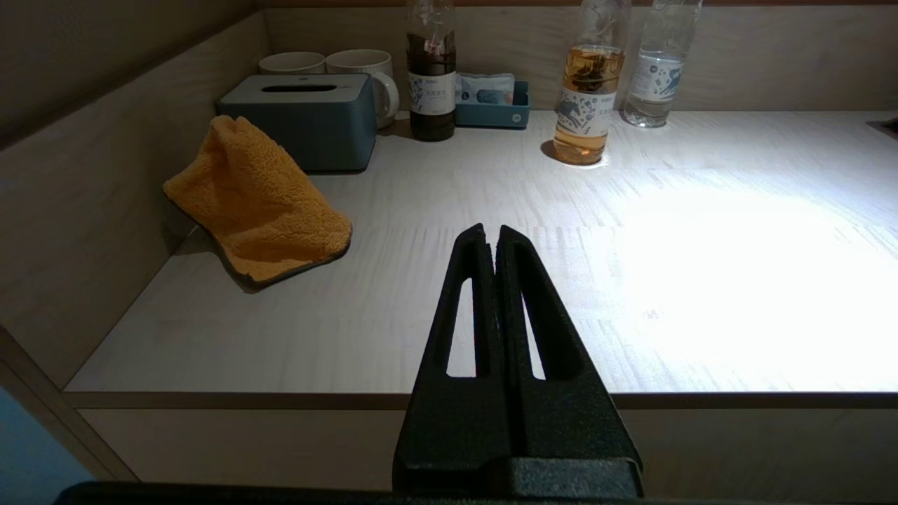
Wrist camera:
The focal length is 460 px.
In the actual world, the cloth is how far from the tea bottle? 37.4 cm
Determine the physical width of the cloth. 14.6 cm
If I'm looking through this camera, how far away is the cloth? 39.6 cm
